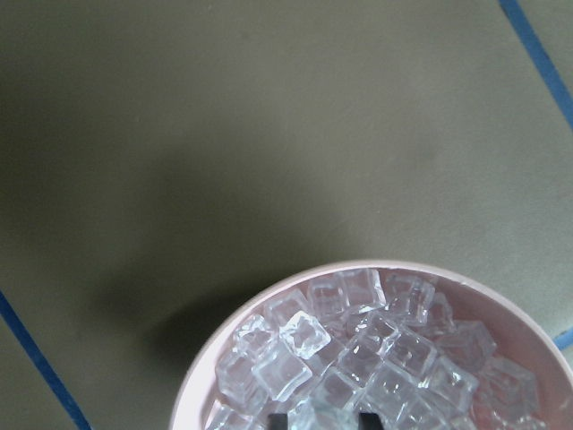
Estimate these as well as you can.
Query: The spot at (192, 81) to the spot at (23, 256), how far (centimeters)? Digits only.
Result: 17.2
Query: Depth of the spot at (23, 256) from the viewer (centimeters)? Digits only.
Result: 29.4
Query: Depth reading at the spot at (546, 341) (centimeters)? Digits only.
Result: 18.5
Query: Give me the depth of the spot at (560, 212). Give it in centimeters. Digits only.
Result: 27.8
Query: Guess how far the spot at (139, 257) is from the lens. Give it in centimeters. Digits only.
Result: 29.1
Query: Find the depth of the spot at (192, 81). Give it in centimeters. Digits only.
Result: 28.0
Query: How far away from the viewer does the spot at (179, 246) sit (centimeters)? Digits only.
Result: 28.9
